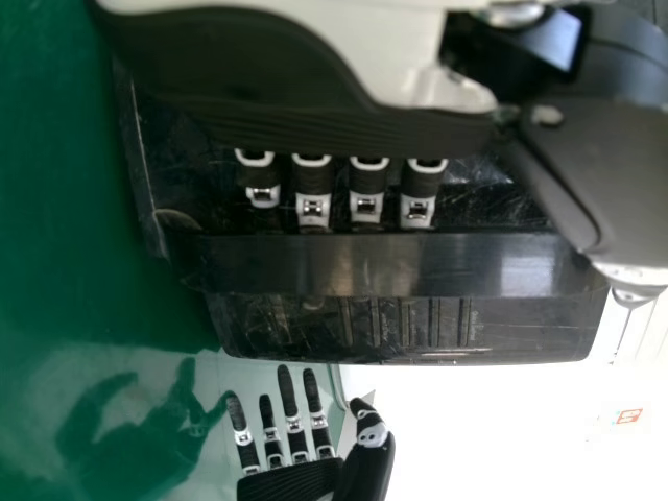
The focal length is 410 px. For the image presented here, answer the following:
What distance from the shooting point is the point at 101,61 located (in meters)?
0.149

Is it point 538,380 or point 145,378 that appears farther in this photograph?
point 538,380

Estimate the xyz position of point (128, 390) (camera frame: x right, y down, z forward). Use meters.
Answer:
(-0.106, 0.074, 0.176)

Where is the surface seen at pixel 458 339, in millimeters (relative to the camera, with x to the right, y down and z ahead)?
(63, 54, 217)

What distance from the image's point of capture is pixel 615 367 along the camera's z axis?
573 millimetres

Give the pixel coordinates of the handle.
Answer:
(397,264)

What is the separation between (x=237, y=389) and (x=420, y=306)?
0.524 ft

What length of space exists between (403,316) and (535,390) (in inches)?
22.32

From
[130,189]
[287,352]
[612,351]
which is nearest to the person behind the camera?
[130,189]

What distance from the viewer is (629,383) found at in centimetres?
59.1

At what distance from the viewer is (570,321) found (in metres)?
0.198

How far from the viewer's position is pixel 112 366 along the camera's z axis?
0.166m

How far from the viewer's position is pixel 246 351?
252mm

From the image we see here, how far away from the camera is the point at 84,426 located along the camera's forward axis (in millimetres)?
145

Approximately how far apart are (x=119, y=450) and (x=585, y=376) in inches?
27.14

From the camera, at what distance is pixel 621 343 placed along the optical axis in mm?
548

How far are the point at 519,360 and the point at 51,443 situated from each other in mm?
241

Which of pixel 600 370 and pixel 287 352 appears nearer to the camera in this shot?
pixel 287 352
